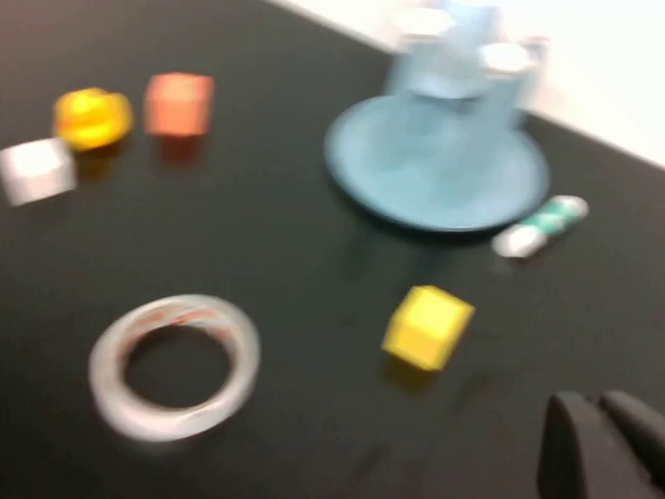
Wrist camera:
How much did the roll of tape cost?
Can't tell from the photo.
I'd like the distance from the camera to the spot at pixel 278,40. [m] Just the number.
0.67
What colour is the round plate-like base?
The round base is light blue.
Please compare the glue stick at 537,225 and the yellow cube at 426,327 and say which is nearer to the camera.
yellow cube
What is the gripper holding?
Nothing visible.
